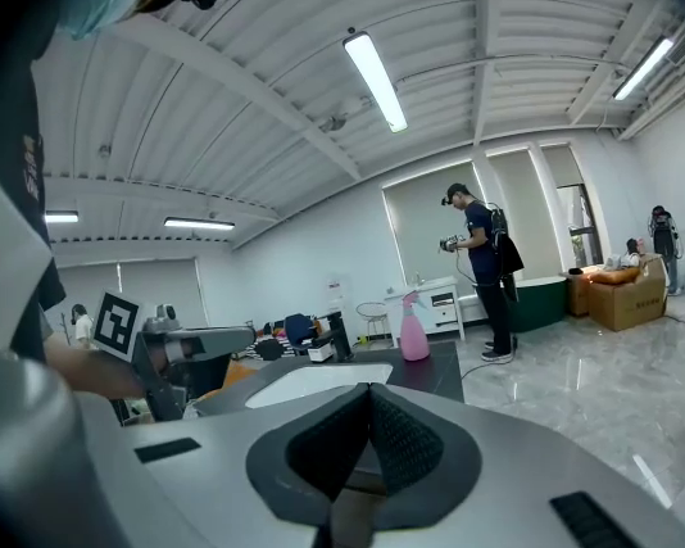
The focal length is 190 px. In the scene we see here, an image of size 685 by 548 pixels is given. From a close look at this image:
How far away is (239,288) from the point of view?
191.79 inches

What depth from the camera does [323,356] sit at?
72.5cm

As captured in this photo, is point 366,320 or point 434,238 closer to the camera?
point 434,238

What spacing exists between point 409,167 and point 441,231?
119.9cm

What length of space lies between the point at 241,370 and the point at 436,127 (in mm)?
3928

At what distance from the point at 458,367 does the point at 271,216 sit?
4.035m

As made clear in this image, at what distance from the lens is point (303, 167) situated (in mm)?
2782

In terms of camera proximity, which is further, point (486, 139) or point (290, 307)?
point (290, 307)

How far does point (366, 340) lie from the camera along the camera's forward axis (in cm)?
330.1

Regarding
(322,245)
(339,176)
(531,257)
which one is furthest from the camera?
(322,245)

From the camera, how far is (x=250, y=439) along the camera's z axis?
0.070 meters

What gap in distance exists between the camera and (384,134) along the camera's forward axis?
2.306 meters

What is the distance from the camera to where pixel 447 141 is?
2.352m

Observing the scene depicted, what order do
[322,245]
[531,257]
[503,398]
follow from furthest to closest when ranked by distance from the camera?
[322,245], [531,257], [503,398]

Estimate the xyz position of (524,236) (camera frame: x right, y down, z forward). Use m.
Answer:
(2.681, -0.613, 2.152)

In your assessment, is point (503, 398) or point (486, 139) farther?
point (486, 139)

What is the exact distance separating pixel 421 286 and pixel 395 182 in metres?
1.814

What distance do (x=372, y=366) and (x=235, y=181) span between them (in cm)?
317.1

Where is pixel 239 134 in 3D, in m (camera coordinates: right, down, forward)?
(-1.179, -1.552, 1.823)

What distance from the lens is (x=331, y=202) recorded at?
11.673ft

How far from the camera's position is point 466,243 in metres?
1.530

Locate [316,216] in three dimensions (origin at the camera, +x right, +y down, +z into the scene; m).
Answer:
(-0.519, -1.120, 3.720)

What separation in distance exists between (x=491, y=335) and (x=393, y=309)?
137.9 cm
